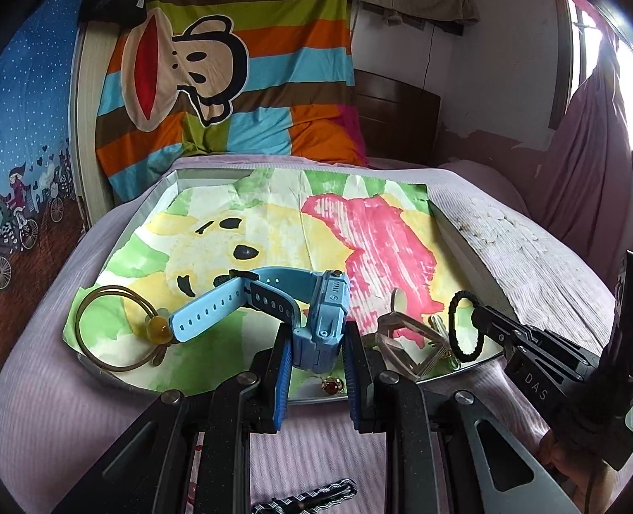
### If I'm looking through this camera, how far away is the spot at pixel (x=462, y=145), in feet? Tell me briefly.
4.1 feet from the camera.

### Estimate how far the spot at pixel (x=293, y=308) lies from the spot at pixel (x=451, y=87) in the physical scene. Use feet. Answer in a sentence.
I'd say 6.1 feet.

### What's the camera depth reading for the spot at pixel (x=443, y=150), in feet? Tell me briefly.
Roughly 4.7 feet.

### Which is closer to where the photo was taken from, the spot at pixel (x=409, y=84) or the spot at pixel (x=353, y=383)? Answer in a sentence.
The spot at pixel (x=353, y=383) is in front.

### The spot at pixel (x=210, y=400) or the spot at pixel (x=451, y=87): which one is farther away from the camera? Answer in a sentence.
The spot at pixel (x=451, y=87) is deeper.

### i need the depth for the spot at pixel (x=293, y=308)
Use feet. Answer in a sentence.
It's 0.4 feet away.

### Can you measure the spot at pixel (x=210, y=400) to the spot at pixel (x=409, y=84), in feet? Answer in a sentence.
That's roughly 5.7 feet.

